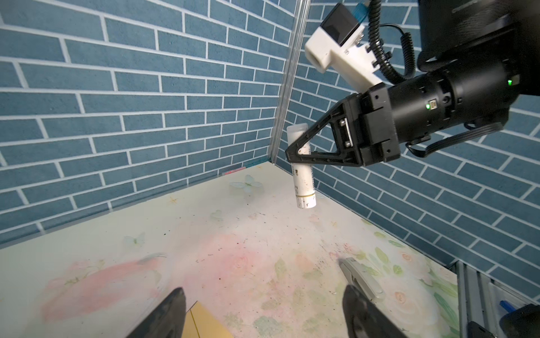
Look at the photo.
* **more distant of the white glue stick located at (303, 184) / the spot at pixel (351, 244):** the spot at pixel (351, 244)
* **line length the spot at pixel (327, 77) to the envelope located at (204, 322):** 738 millimetres
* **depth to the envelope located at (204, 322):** 322 millimetres
